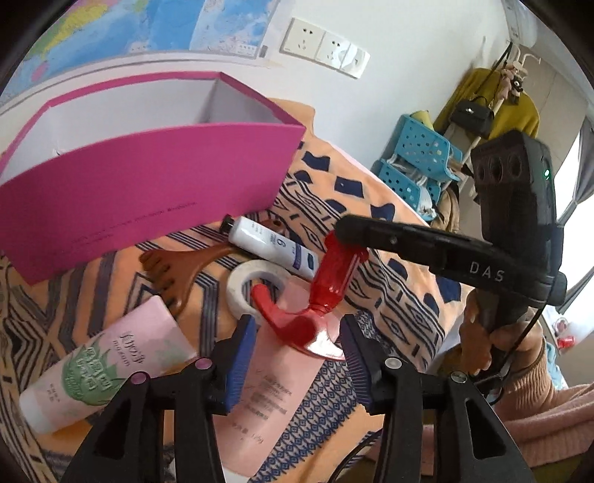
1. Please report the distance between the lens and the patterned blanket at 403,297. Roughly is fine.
~238 mm
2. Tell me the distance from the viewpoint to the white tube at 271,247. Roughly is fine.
~188 mm
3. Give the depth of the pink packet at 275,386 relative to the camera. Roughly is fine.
~118 mm
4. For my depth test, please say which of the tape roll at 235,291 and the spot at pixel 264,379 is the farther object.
the tape roll at 235,291
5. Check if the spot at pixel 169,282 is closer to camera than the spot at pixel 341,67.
yep
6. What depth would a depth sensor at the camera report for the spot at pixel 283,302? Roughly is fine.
~174 mm
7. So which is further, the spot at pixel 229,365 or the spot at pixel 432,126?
the spot at pixel 432,126
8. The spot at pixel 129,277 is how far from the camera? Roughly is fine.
~149 mm
